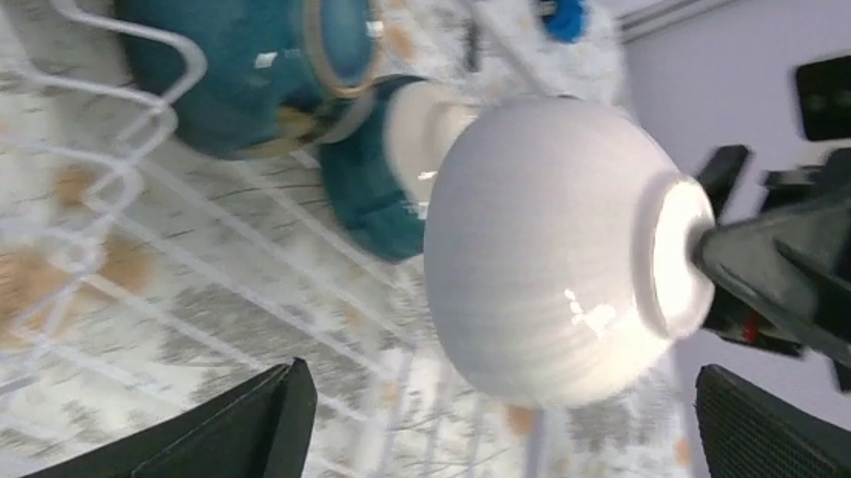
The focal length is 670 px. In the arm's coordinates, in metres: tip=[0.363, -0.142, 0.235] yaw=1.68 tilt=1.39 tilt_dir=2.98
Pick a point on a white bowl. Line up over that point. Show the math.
White bowl: pixel (566, 222)
Spot straight below the gripper: (45, 445)
Offset right in the picture ~ 0.041 m
Offset up in the picture ~ 0.055 m
Picture right, in the arm's axes = (cos(yaw), sin(yaw)) = (cos(1.68), sin(1.68)) = (-0.109, 0.994)
Picture up, in the arm's axes = (-sin(yaw), cos(yaw)) = (-0.994, -0.109)
Move = offset right * picture right + offset up * picture up = 0.041 * (-0.109, 0.994) + 0.055 * (-0.994, -0.109) = (-0.059, 0.035) m
Goal = tip + move = (0.363, -0.142) + (-0.059, 0.035) = (0.304, -0.107) m
Distance to move = sqrt((-0.059)**2 + 0.035**2) = 0.069 m
Lined up to begin with (within 0.02 m)? 0.069 >= 0.02, so no
